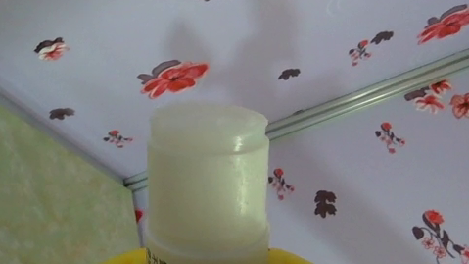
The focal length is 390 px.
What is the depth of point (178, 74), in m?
0.643
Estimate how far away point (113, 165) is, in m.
0.827
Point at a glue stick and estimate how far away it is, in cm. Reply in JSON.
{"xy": [207, 227], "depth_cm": 6.6}
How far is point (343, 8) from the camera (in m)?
0.611
